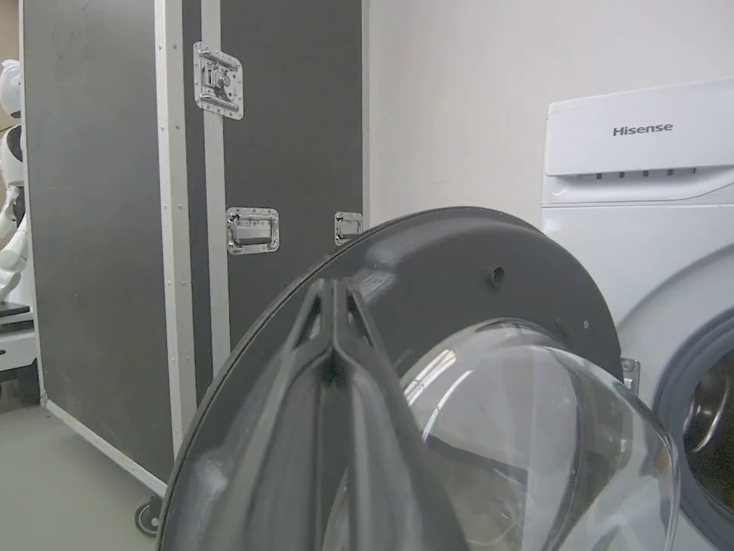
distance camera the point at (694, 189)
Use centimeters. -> That's 40.4 centimeters.
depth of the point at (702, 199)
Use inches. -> Looks like 15.8 inches.
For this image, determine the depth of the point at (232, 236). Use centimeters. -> The depth is 59.5 centimeters.
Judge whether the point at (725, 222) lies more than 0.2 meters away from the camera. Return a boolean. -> true
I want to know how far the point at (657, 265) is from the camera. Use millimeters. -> Somewhere near 431 millimeters.
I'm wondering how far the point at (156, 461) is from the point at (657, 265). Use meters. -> Straight line: 0.842 meters.
